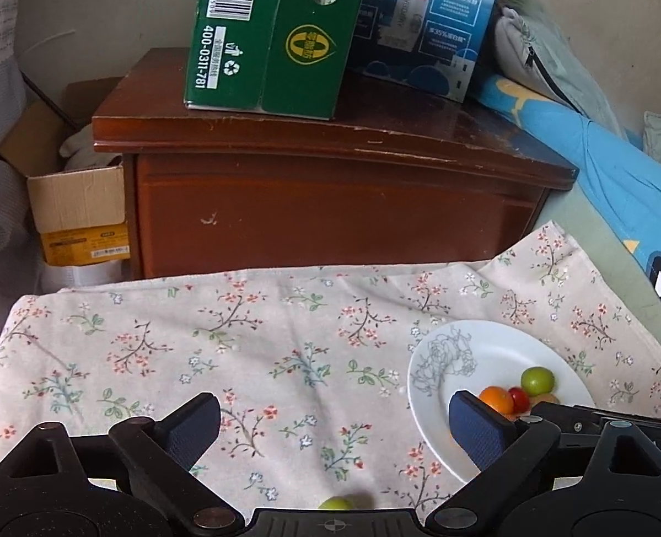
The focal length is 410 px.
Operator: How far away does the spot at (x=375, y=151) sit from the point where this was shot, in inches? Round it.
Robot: The depth of the spot at (x=375, y=151) is 13 in.
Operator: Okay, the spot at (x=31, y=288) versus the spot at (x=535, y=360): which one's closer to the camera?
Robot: In the depth comparison of the spot at (x=31, y=288) and the spot at (x=535, y=360), the closer one is the spot at (x=535, y=360).
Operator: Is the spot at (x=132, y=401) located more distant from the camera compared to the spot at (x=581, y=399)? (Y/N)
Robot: N
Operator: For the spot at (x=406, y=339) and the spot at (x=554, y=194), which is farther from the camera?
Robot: Of the spot at (x=406, y=339) and the spot at (x=554, y=194), the one with the larger depth is the spot at (x=554, y=194).
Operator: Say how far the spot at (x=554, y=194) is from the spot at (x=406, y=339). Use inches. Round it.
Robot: Going straight from the spot at (x=554, y=194) to the spot at (x=406, y=339) covers 11 in.
